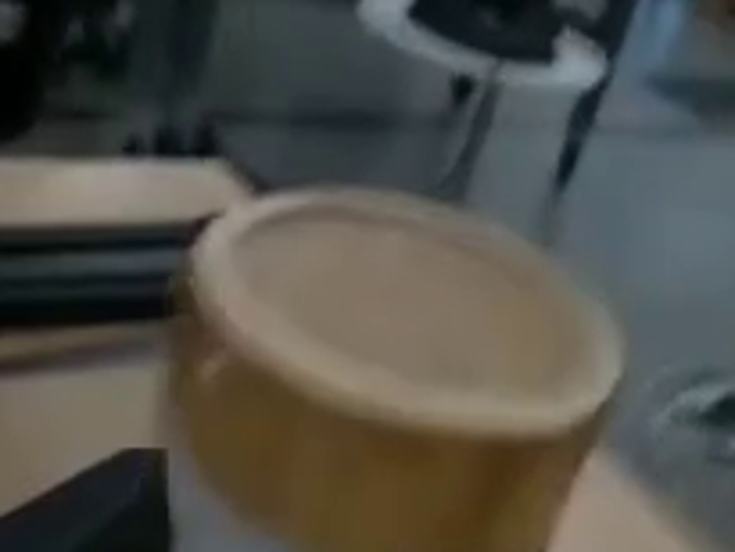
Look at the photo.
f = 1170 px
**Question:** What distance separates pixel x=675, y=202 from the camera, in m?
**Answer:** Close to 3.24 m.

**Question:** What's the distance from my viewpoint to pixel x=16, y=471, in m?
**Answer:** It's roughly 0.49 m from the lens.

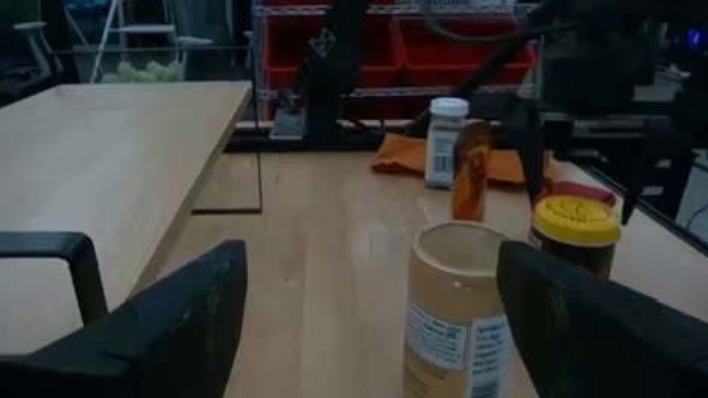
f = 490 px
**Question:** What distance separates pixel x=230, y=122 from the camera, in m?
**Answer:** Close to 0.36 m.

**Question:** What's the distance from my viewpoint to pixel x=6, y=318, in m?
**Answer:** It's roughly 0.14 m from the lens.

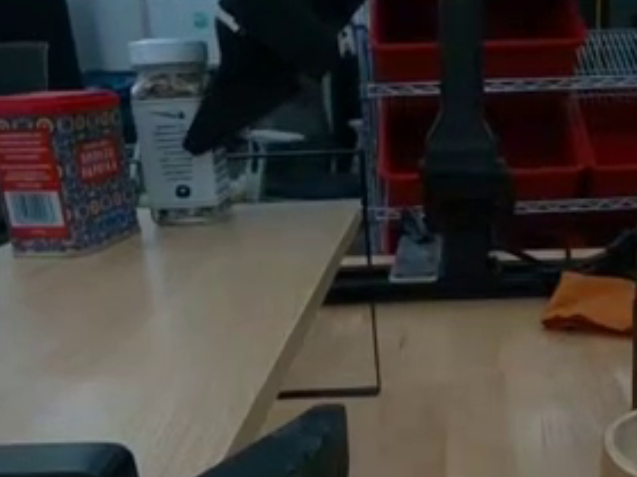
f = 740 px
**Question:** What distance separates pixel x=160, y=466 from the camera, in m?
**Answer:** Close to 0.19 m.

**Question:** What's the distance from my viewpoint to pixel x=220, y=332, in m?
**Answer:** It's roughly 0.29 m from the lens.

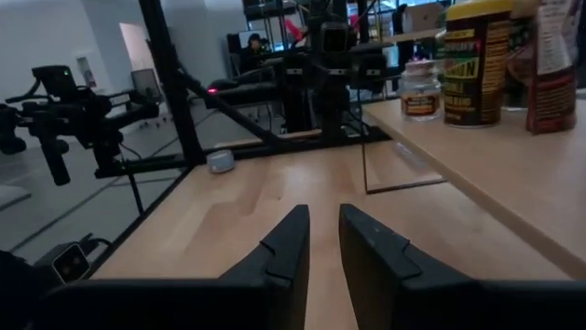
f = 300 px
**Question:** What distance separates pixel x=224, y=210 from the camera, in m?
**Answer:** Close to 0.53 m.

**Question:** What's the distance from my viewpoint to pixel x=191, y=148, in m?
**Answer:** It's roughly 0.77 m from the lens.

